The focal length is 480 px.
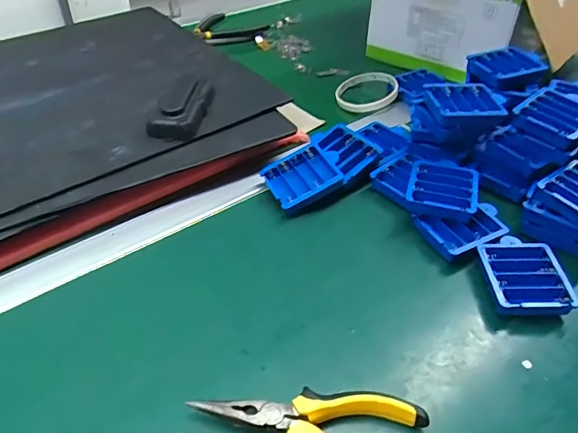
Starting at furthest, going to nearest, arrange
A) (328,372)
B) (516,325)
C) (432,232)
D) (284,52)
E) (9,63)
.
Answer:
(284,52), (9,63), (432,232), (516,325), (328,372)

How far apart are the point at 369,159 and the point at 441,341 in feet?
0.68

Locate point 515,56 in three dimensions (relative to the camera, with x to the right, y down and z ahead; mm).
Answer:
(261, -185, 555)

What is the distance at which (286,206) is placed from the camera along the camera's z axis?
0.47 m

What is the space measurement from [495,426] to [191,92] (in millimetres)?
416

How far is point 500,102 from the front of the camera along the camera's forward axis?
1.593 feet

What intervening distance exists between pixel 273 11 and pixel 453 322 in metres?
0.59

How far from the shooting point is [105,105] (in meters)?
0.55

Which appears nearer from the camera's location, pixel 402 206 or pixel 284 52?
pixel 402 206

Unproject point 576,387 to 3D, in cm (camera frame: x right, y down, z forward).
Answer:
(21.1, 12.6, 35.5)

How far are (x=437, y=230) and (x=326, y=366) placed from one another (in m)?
0.17

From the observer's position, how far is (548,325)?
1.316 feet

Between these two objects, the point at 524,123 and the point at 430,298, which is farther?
the point at 524,123

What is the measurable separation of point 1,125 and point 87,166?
0.13 metres

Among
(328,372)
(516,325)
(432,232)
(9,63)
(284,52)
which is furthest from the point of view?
(284,52)

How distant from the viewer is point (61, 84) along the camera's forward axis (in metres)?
0.58

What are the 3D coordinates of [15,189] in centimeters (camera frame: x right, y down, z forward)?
(-24.8, -2.5, 43.6)

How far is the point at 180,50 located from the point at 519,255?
0.49 metres

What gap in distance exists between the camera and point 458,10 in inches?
24.47

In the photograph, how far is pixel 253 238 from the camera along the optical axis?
1.509 ft

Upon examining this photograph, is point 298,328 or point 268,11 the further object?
point 268,11

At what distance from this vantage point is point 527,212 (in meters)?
0.46

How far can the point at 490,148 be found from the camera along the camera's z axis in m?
0.51
